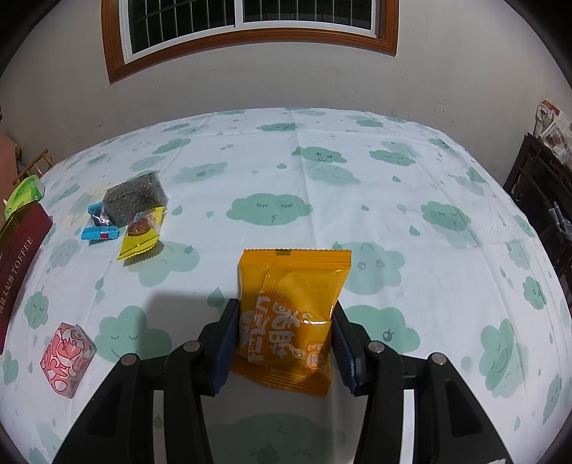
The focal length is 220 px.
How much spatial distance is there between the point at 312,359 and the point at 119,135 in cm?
151.7

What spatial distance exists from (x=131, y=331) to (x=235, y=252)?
0.317 feet

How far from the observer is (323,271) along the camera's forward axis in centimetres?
10.9

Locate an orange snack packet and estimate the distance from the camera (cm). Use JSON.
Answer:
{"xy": [291, 310], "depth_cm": 10.0}

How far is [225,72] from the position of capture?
787mm

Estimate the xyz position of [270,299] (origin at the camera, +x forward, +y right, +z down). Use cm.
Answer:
(10.4, -0.5, 2.5)

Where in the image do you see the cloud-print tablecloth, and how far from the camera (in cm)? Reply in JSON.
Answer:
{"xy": [321, 186], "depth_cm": 21.0}

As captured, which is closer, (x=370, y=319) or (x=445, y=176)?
(x=370, y=319)

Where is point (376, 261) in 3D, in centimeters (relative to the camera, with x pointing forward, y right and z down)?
(15.1, 7.0, 1.0)

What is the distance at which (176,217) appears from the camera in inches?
7.31

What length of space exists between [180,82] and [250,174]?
1.060 metres

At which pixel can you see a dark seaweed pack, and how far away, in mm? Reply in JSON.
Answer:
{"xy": [136, 198], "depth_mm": 168}

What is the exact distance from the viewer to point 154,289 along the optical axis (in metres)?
0.138

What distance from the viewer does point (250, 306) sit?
106 mm

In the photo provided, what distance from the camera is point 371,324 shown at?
0.120 meters

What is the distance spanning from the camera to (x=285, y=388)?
0.314 feet

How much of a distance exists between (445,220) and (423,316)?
0.120 m

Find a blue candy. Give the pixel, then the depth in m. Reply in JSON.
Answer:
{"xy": [100, 228], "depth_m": 0.161}

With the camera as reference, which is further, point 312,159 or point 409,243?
point 312,159

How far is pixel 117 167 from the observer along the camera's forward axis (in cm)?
27.8

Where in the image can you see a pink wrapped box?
[66, 359]

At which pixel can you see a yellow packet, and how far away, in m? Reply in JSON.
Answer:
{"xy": [141, 232], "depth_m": 0.146}

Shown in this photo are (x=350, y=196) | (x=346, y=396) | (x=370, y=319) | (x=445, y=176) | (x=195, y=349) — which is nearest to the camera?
(x=195, y=349)
